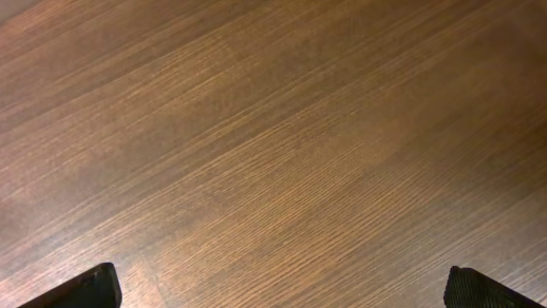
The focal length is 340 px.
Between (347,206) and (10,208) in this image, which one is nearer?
(347,206)

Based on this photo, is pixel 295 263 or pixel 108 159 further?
pixel 108 159

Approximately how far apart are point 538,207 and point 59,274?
431mm

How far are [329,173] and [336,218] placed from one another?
4.1 centimetres

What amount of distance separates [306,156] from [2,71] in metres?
0.32

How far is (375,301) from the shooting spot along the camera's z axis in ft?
0.94

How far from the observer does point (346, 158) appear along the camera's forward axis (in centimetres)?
31.1

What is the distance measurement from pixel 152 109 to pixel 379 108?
0.709 ft

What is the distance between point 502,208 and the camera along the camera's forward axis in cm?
29.3

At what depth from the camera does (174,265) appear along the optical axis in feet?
1.00

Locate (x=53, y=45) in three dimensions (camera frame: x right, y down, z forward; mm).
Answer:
(-222, -109, 356)

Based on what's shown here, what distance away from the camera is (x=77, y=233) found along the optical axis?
12.51 inches

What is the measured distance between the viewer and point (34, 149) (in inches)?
13.24

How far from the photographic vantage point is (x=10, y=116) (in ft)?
1.13

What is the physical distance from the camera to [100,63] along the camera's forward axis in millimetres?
348

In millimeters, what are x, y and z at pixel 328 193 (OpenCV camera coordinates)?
(50, 36, 307)

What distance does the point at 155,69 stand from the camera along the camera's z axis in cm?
34.3

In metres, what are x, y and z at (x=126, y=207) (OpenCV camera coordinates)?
(-0.134, 0.049, 0.319)

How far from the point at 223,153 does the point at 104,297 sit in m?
0.24

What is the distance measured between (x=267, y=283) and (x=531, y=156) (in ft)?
0.87
